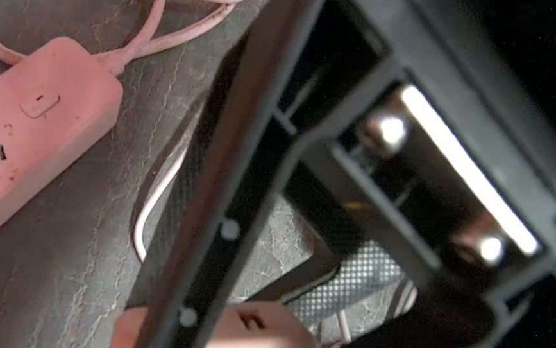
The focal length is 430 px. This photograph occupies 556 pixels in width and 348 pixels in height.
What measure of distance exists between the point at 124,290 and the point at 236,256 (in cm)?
15.9

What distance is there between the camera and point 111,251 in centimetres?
20.3

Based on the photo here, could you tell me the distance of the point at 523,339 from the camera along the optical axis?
0.07 m

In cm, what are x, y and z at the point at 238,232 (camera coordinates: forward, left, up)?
(6.0, 0.6, -0.8)

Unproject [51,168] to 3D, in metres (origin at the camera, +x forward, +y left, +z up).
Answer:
(0.194, 0.109, 0.003)

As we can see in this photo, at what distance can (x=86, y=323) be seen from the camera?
0.18 m

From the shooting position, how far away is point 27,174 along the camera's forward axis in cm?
17.7

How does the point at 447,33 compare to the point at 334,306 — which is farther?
the point at 334,306

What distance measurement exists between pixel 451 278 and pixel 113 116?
198 millimetres

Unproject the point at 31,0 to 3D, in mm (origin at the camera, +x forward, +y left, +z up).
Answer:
(249, 147, 95)

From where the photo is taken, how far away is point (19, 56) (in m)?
0.22

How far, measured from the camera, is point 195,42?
11.30 inches

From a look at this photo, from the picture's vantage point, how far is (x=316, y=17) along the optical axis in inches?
2.30

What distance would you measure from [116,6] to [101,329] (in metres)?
0.19

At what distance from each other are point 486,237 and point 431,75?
2.3 centimetres

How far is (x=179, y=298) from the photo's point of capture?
0.06 m

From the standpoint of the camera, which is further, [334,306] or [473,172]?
[334,306]

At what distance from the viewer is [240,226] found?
6.1cm

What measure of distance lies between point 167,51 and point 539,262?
0.25 m

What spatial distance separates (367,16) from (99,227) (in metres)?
0.19
